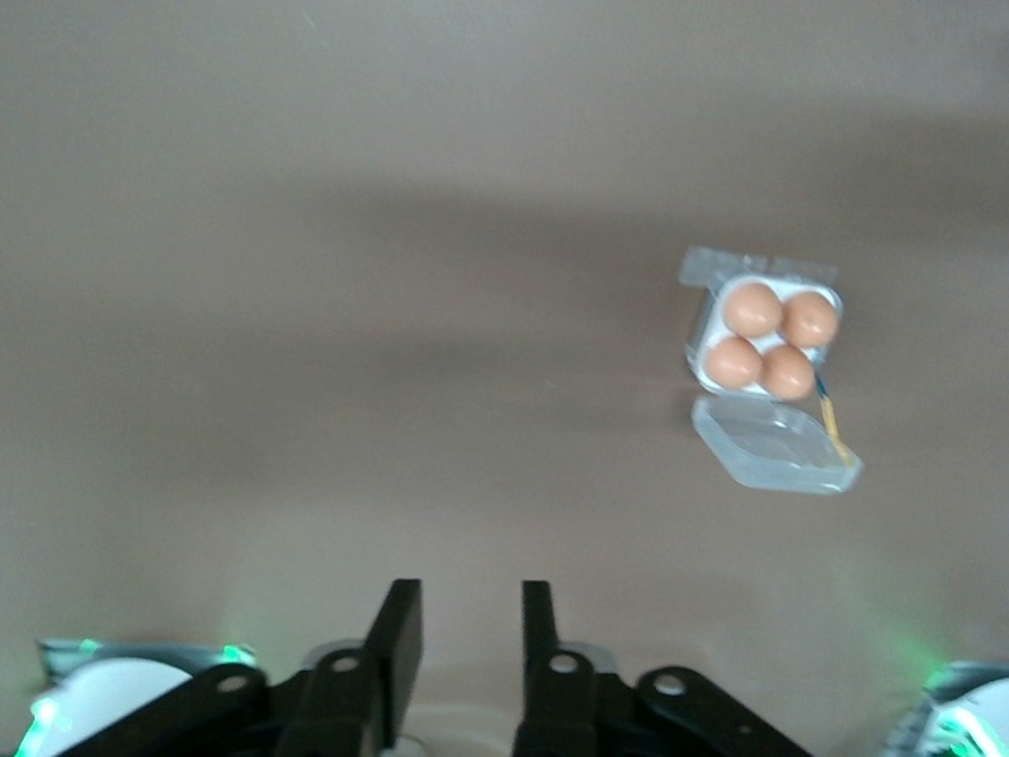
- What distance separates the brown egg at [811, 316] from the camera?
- Around 45.8 cm.
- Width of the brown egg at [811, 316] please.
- Around 3.9 cm.
